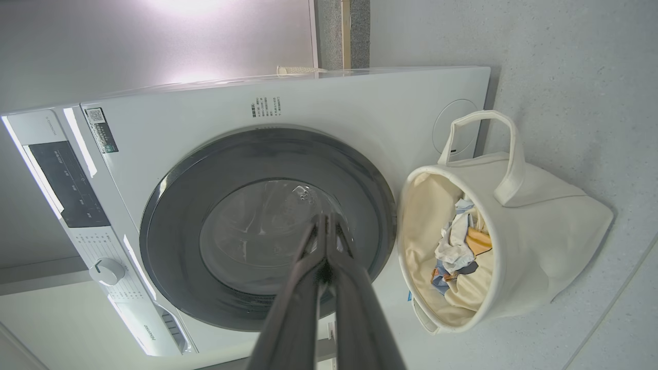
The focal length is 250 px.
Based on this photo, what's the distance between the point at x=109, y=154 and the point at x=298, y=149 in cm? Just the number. 28.3
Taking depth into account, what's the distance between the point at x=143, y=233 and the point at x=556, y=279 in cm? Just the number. 59.2
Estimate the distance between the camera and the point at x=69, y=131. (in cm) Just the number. 34.9
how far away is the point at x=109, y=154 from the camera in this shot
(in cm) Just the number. 37.2
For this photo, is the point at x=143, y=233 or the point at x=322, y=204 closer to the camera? point at x=143, y=233
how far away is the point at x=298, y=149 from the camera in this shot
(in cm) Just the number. 41.2
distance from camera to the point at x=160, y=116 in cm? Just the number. 36.5
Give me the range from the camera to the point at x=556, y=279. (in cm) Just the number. 31.8
